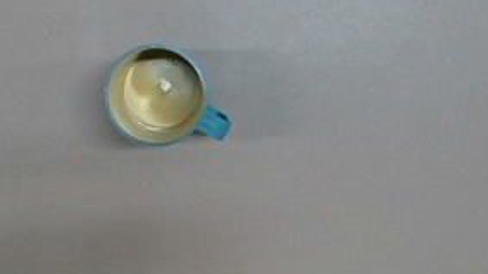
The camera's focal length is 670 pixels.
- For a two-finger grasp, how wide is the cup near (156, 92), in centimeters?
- Around 9.1 cm across.
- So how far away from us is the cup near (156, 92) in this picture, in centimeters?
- The camera is 62.7 cm from the cup near (156, 92).
